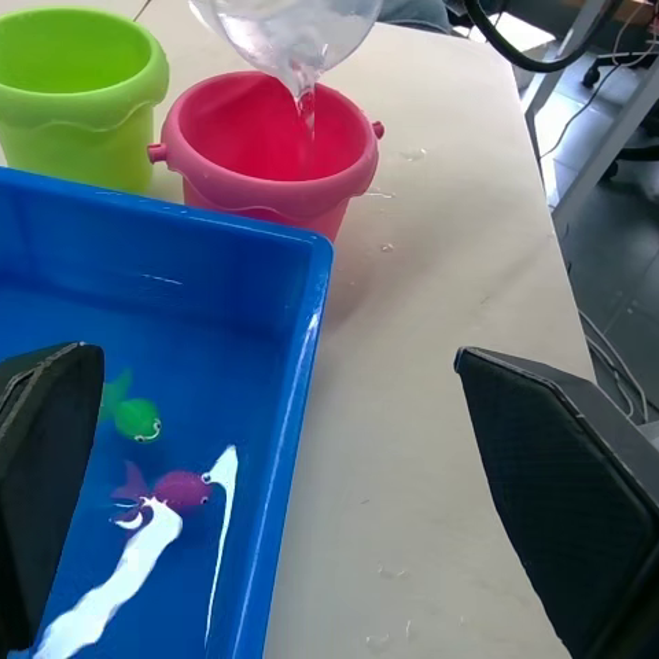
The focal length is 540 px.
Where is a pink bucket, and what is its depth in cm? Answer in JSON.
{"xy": [235, 137], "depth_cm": 31.7}
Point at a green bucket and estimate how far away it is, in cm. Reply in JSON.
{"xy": [70, 81], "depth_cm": 34.3}
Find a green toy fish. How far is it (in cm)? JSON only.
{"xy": [135, 415], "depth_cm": 23.4}
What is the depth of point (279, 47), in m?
0.26
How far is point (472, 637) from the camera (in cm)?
21.7
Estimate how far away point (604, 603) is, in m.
0.06
